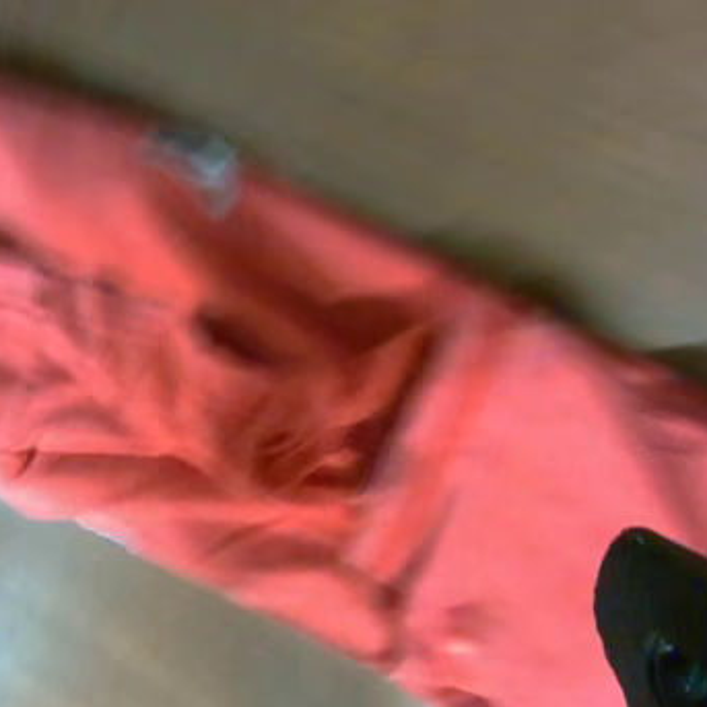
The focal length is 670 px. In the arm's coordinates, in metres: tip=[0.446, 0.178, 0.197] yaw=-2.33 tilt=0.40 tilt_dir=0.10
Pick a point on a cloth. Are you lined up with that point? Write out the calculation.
Cloth: pixel (211, 374)
Spot straight below the gripper: (421, 388)
Error right in the picture ≈ -0.089 m
Error up in the picture ≈ -0.002 m
Picture right, in the arm's axes = (cos(yaw), sin(yaw)) = (cos(-2.33), sin(-2.33)) = (-0.688, -0.725)
Picture up, in the arm's axes = (-sin(yaw), cos(yaw)) = (0.725, -0.688)
Move = error right × picture right + error up × picture up = -0.089 × (-0.688, -0.725) + (-0.002) × (0.725, -0.688) = (0.060, 0.066) m
Target = tip + move = (0.446, 0.178) + (0.060, 0.066) = (0.506, 0.244) m
Length of the move = √(0.060² + 0.066²) = 0.089 m
Lined up (within 0.02 m)? 0.089 ≥ 0.02, so no
